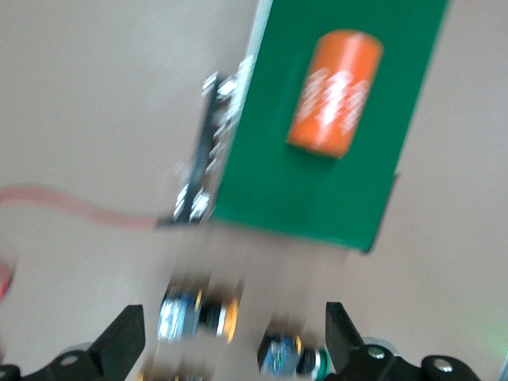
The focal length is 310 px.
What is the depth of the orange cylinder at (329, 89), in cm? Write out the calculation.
True span ≈ 4.9 cm
Edge pixels: (305, 81), (365, 101)
Apparent span = √((365 − 305)² + (101 − 81)²) = 63 px
Depth = focal length × true span / apparent span = 310 × 4.9 / 63 = 24.1 cm
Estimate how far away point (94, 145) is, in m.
0.291
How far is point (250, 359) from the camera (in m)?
0.360
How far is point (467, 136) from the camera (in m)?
0.361
